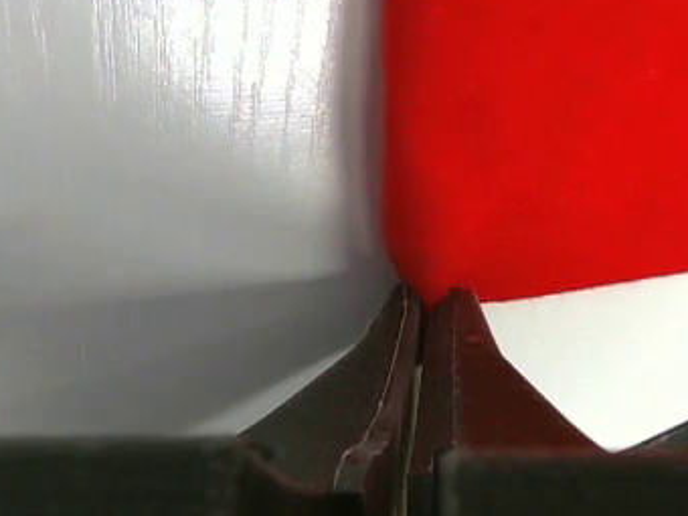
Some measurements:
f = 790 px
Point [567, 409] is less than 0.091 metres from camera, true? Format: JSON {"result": false}
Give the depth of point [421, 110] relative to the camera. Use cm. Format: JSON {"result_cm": 12.9}
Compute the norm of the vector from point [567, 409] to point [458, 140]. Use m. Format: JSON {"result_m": 0.095}
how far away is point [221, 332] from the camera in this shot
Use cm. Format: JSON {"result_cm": 13.6}
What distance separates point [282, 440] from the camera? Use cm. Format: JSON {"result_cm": 8.1}
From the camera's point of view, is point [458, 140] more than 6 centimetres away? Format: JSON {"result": true}
